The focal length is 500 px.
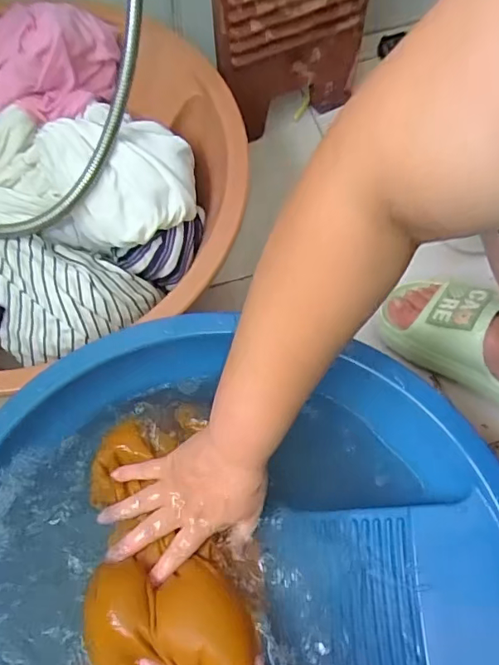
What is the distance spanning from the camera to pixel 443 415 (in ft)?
1.42

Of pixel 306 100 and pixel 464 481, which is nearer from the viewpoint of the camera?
pixel 464 481

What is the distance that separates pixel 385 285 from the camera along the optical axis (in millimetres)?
319

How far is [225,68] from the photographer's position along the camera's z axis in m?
0.70

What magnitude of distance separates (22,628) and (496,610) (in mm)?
371

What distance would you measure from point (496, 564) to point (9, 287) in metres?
0.51

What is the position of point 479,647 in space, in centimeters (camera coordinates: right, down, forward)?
(17.8, 24.3, 35.5)

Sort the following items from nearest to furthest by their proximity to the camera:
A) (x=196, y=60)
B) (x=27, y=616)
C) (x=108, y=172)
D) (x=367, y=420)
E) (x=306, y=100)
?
(x=27, y=616) < (x=367, y=420) < (x=108, y=172) < (x=196, y=60) < (x=306, y=100)

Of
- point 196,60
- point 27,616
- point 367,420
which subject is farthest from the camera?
point 196,60

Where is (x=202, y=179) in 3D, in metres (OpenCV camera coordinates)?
(-0.054, -0.159, 0.591)

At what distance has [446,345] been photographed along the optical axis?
591mm

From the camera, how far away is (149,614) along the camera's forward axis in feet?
1.12

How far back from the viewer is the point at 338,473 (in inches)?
18.28

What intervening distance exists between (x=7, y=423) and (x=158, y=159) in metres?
0.29

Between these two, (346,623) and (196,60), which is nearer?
(346,623)

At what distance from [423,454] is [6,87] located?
0.55m

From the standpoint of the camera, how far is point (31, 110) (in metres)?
0.56

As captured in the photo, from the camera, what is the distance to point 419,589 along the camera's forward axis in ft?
1.26

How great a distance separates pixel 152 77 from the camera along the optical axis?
600mm

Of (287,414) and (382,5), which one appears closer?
(287,414)

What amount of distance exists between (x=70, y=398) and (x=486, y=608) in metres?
0.39

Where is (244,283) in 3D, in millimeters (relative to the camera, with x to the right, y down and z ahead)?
(-9, -56, 689)

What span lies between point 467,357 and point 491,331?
4.0 cm
